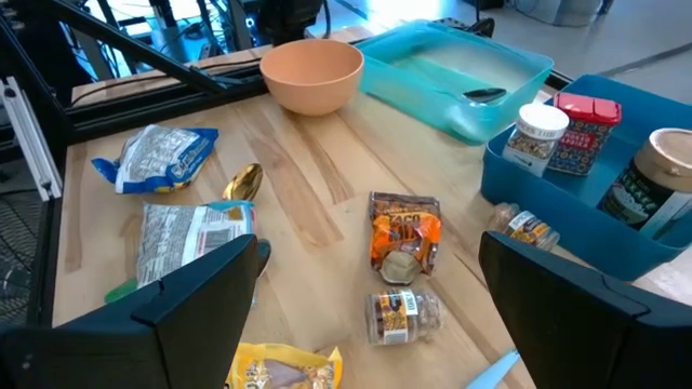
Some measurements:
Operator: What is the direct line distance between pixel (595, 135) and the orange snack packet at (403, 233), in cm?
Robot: 24.9
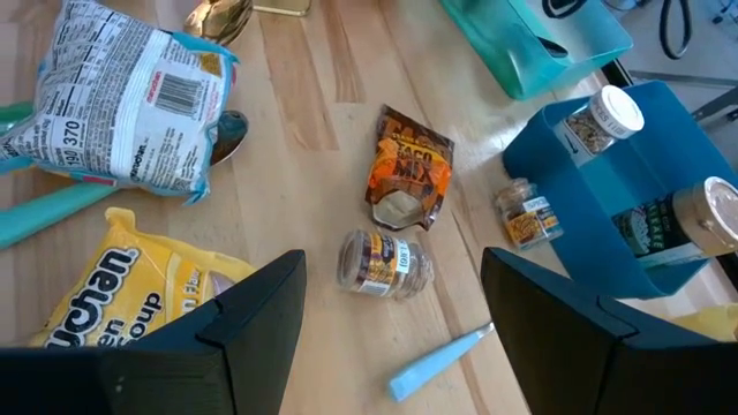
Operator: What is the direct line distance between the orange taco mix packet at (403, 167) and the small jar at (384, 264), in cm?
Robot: 9.5
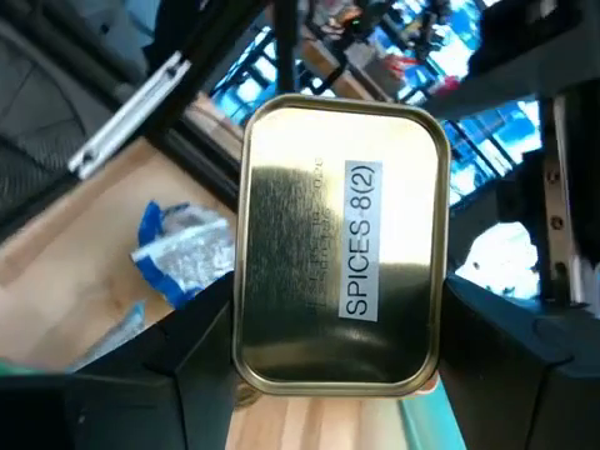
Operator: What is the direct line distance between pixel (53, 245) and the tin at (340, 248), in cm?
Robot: 30.3
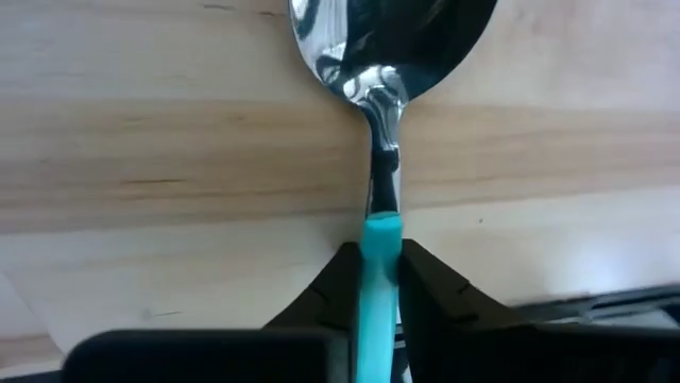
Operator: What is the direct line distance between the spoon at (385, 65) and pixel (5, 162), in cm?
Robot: 8.3
